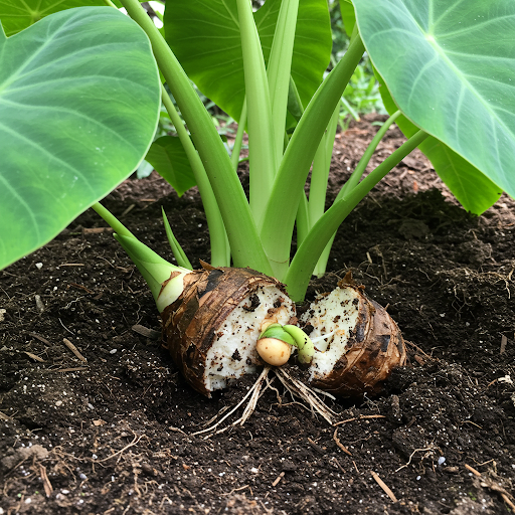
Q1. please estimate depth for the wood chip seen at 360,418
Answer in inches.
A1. 23.3

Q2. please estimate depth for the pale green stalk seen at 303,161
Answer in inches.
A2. 24.8

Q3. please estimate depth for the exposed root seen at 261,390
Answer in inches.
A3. 23.9

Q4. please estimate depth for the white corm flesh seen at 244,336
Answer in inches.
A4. 24.1

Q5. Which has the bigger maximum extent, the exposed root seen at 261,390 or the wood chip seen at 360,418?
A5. exposed root

